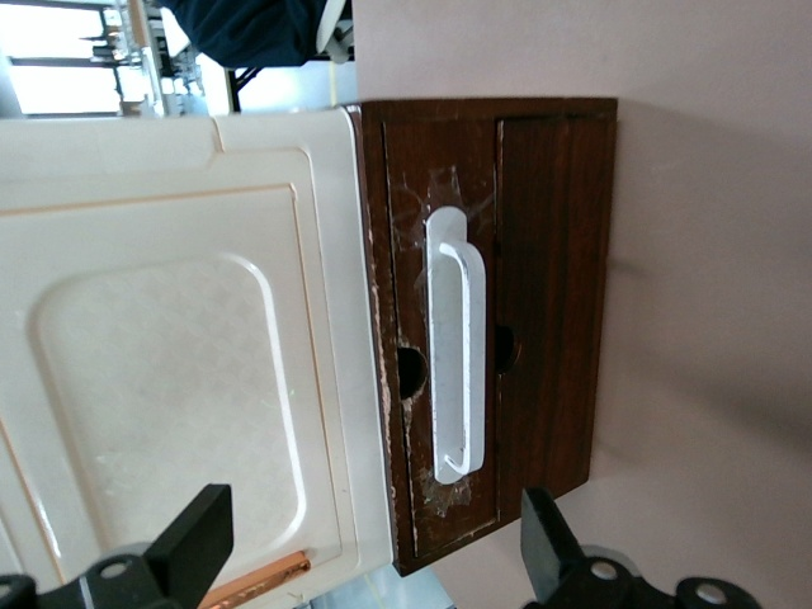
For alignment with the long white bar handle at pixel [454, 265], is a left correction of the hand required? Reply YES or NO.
NO

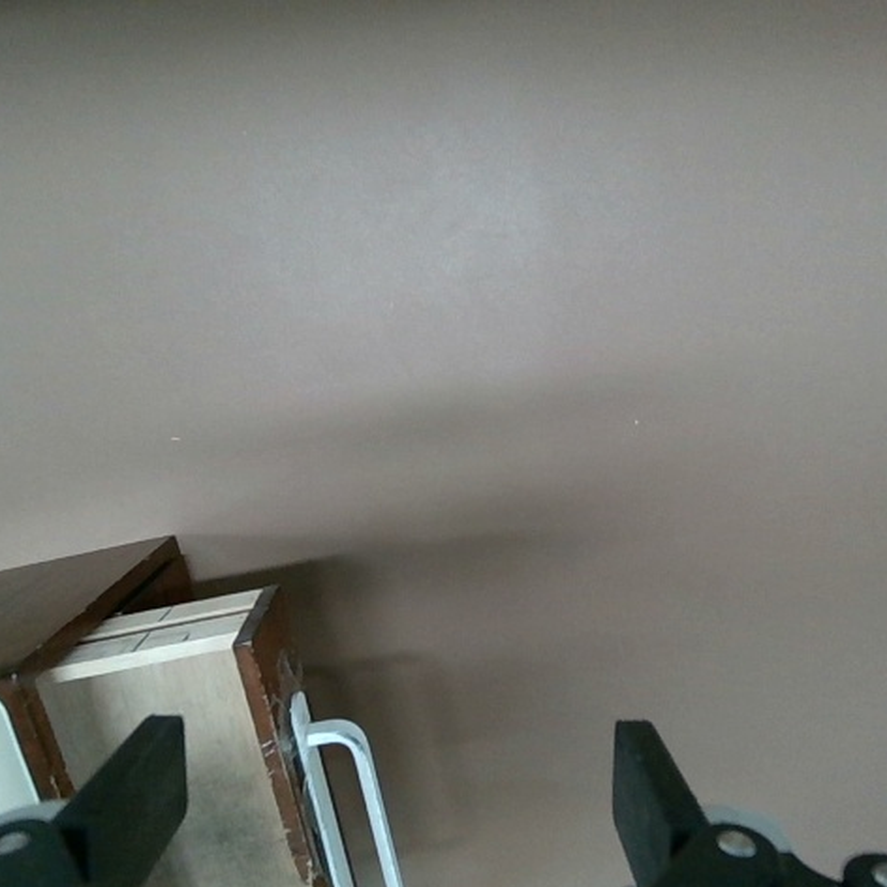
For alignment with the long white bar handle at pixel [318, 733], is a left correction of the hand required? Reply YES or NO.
YES

